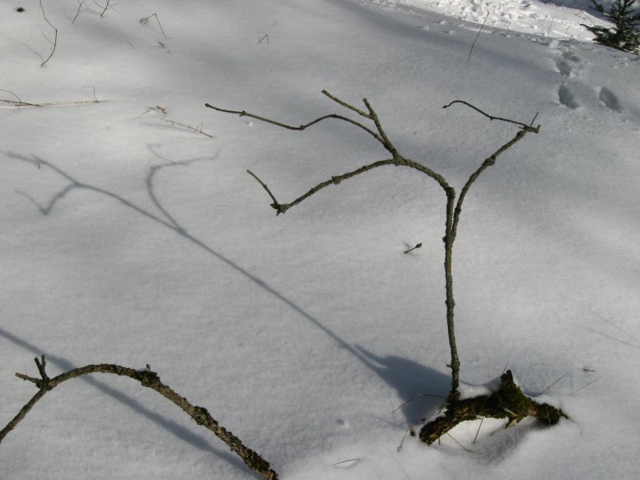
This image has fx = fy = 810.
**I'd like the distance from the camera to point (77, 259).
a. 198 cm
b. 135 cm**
b

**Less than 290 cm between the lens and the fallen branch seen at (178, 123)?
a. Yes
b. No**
a

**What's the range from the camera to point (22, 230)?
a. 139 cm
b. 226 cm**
a

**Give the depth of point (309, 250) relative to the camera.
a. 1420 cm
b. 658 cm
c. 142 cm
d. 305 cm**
c

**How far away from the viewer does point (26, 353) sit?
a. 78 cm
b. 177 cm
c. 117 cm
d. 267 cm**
c

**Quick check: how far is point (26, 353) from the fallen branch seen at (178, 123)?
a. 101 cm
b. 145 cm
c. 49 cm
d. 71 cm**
d

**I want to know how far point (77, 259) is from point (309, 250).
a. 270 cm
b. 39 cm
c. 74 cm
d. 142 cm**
b

